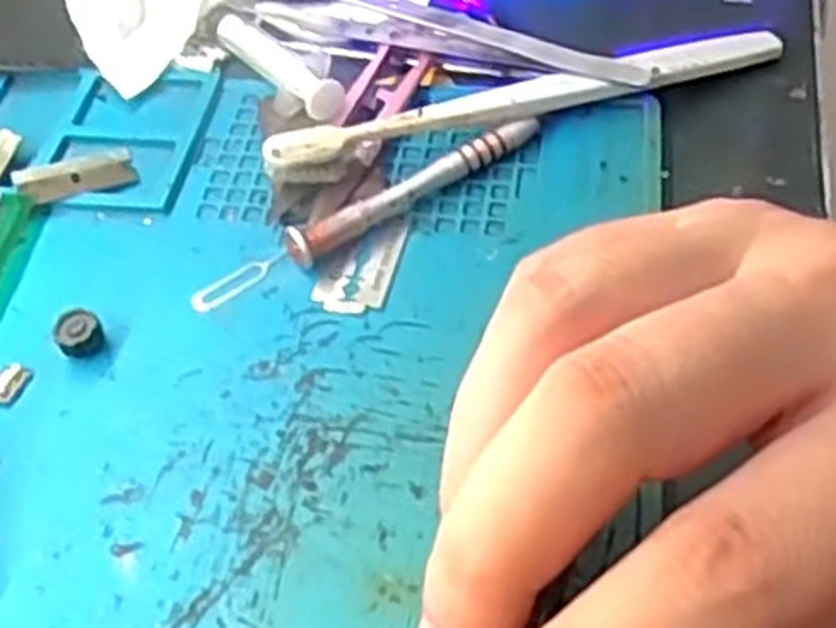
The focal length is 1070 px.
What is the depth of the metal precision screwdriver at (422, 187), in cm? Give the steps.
Edge pixels: (287, 252), (539, 131)
Actual span parallel to the image plane ≈ 9.0 cm
Apparent span = √((539 - 287)² + (252 - 131)²) = 280 px
Depth = focal length · actual span / apparent span = 1070 · 9.0 / 280 = 34.4 cm
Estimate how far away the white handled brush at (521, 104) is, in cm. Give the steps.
Edge pixels: (265, 163), (784, 48)
Actual span parallel to the image plane ≈ 17.9 cm
Apparent span = √((784 - 265)² + (163 - 48)²) = 532 px
Depth = focal length · actual span / apparent span = 1070 · 17.9 / 532 = 36.0 cm
